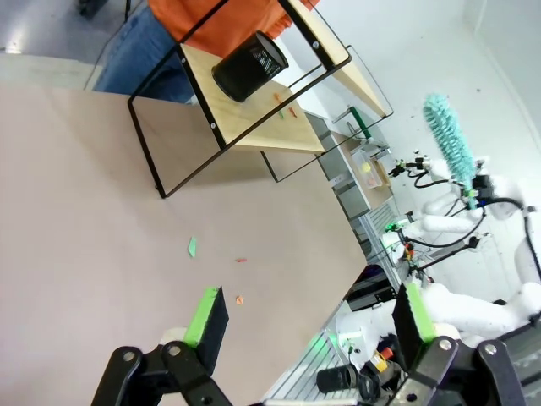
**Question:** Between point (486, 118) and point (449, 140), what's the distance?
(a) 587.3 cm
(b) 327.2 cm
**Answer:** (b) 327.2 cm

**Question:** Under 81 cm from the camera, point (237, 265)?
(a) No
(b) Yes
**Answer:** (b) Yes

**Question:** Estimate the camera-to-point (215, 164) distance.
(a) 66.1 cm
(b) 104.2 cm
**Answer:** (a) 66.1 cm

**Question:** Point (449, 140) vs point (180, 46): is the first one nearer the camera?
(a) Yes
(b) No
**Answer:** (b) No

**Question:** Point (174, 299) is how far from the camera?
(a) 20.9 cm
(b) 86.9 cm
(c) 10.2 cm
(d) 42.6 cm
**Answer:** (d) 42.6 cm

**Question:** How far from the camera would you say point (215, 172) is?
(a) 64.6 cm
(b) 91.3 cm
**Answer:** (a) 64.6 cm

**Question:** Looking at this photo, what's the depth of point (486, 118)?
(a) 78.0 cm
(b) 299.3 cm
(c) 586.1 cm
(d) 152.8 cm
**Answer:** (b) 299.3 cm

